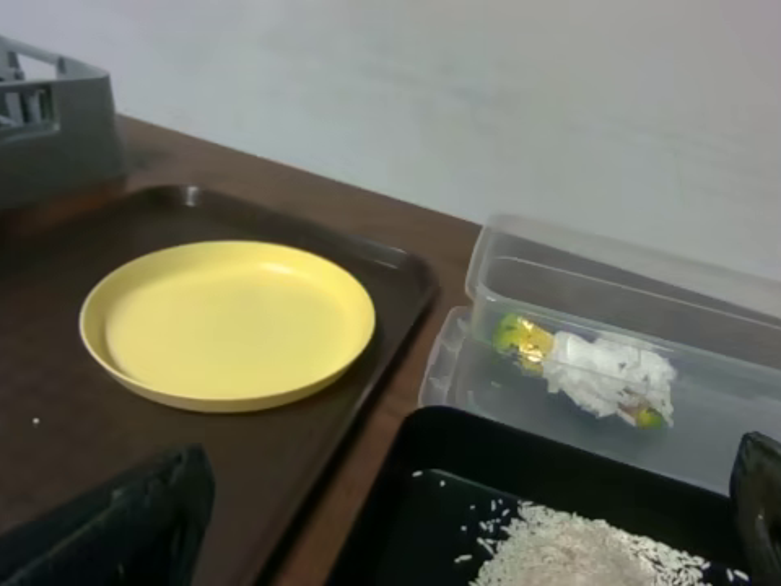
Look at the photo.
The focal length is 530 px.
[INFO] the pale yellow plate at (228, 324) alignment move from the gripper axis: left by 16.6 cm, down by 10.5 cm
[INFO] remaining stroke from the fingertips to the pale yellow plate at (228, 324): 25.6 cm
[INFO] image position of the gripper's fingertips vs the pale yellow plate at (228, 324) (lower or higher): lower
